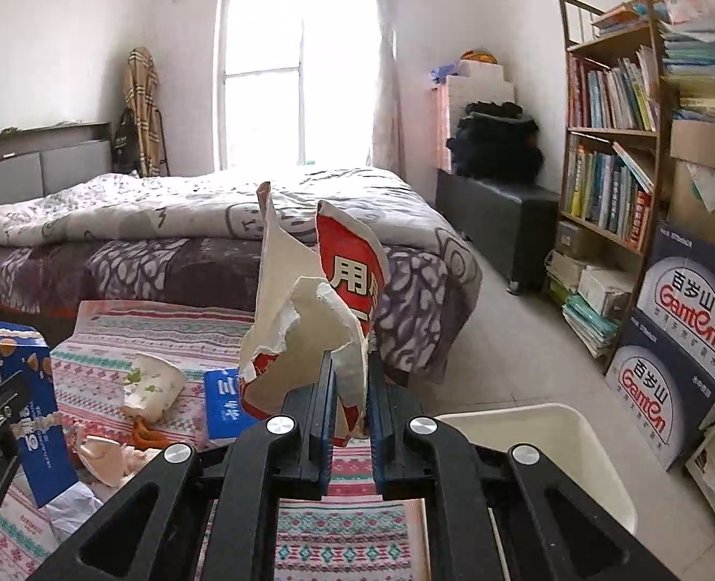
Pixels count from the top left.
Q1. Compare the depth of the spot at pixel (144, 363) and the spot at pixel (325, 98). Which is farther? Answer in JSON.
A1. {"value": "spot at pixel (325, 98)"}

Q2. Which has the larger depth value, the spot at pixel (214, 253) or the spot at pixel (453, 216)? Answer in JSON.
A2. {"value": "spot at pixel (453, 216)"}

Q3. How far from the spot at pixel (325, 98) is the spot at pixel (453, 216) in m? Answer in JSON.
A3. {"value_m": 1.36}

